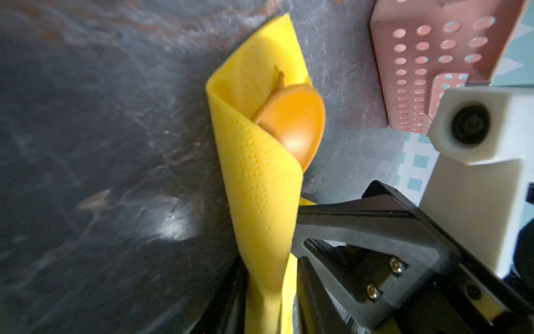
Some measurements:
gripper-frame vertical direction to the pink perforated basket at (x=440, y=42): Up.
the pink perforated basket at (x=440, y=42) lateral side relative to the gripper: Right.
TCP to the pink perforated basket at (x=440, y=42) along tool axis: 98 mm.
